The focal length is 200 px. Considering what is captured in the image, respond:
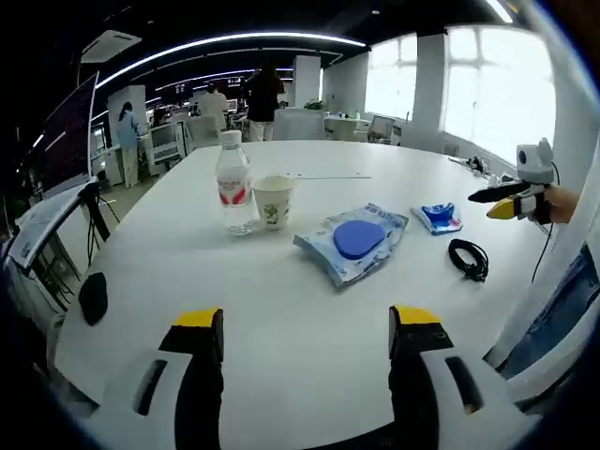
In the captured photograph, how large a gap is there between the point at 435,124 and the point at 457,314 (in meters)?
3.068

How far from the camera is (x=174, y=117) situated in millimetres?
2363

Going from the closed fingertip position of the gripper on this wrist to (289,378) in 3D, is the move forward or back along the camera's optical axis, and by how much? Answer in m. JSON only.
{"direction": "forward", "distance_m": 0.028}

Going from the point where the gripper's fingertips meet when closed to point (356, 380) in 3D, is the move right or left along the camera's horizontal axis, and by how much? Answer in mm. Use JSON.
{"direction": "right", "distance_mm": 54}

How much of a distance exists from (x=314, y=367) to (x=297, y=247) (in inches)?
7.66

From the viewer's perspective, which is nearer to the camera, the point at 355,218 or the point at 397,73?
the point at 355,218

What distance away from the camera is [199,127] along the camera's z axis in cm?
191.7

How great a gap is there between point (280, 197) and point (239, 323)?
0.202 m

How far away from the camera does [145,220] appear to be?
0.359 m

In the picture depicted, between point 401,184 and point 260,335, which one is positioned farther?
point 401,184

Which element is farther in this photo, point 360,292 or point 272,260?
point 272,260

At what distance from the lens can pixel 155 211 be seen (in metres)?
0.394

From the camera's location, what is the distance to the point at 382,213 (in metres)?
0.392

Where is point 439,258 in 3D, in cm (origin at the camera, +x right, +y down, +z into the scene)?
(24.8, 6.6, 30.5)

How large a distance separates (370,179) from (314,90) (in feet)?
19.078

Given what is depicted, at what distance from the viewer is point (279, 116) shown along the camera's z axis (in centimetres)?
155.0

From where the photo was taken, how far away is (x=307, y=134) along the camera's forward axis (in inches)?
64.02

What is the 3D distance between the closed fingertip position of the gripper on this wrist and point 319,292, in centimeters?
13.3

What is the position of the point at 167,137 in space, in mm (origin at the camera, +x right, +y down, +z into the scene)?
(-1994, -1228, 2126)

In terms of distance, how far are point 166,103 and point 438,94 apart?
4.367m

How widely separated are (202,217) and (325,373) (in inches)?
14.36

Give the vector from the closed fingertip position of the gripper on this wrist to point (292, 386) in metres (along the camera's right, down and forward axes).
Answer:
(-0.011, 0.109, 0.020)

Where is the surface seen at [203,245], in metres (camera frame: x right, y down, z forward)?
(-0.178, 0.038, 0.310)

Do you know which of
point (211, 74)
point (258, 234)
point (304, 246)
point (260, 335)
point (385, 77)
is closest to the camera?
point (260, 335)

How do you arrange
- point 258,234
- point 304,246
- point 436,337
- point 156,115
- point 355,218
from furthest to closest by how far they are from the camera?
1. point 156,115
2. point 355,218
3. point 258,234
4. point 304,246
5. point 436,337

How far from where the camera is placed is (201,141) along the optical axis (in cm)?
200.8

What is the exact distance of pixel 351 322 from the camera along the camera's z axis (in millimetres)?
211
